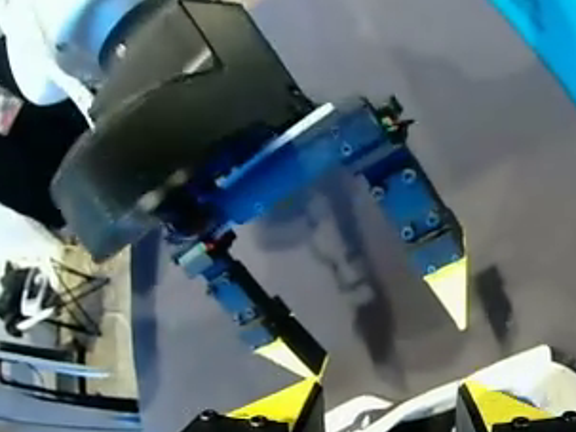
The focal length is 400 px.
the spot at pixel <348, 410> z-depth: 307 millimetres.
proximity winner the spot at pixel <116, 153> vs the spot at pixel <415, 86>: The spot at pixel <116, 153>.
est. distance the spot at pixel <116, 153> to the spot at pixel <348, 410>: 288 millimetres.
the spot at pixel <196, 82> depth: 118 millimetres.
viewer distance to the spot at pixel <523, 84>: 324 millimetres.
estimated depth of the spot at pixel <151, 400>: 492 millimetres.
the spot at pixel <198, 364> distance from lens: 454 millimetres.
